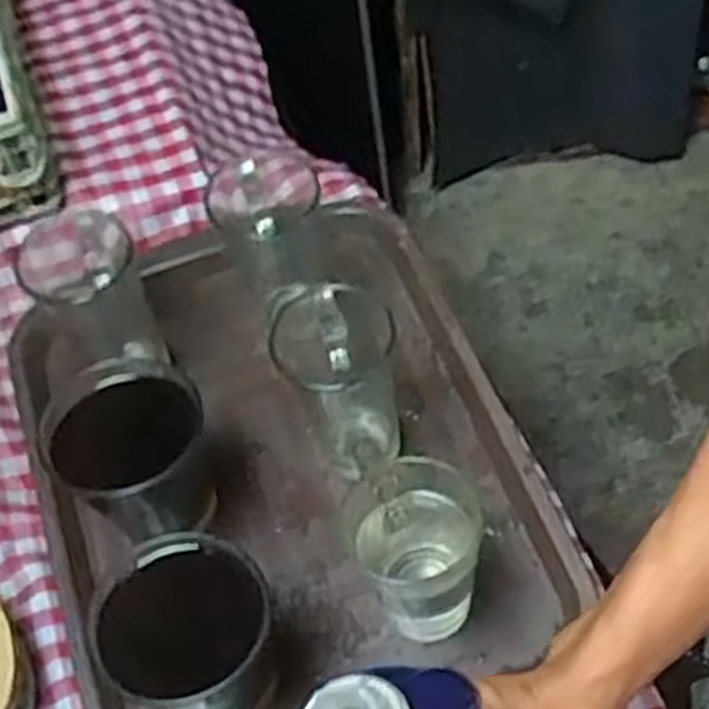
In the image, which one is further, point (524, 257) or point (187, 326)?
point (524, 257)

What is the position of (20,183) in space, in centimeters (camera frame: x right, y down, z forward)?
(-23.0, -11.3, 72.8)

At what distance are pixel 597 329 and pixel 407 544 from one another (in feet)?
3.480

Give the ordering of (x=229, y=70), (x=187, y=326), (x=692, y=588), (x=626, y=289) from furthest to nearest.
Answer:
(x=626, y=289)
(x=229, y=70)
(x=187, y=326)
(x=692, y=588)

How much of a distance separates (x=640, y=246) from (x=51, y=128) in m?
1.071

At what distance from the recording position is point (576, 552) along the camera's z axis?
0.574 metres

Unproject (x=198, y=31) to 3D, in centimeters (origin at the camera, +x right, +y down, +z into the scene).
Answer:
(-13.2, -27.2, 92.8)

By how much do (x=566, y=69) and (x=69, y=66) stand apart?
976mm

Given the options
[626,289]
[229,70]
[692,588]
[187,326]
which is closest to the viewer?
[692,588]

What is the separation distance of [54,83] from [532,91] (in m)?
0.980

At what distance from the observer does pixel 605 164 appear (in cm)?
172.2

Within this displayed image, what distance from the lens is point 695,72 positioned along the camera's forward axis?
1.691m

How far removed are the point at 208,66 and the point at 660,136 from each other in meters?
1.079

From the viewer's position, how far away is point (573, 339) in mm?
1535

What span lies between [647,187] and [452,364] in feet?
3.689

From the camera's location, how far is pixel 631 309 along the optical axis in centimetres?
155.9

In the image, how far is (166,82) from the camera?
0.834 metres

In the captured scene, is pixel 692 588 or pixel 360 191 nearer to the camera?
pixel 692 588

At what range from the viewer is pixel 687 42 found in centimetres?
163.5

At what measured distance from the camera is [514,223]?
1.669 meters

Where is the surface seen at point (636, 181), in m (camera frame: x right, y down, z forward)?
(0.480, -0.282, 1.688)
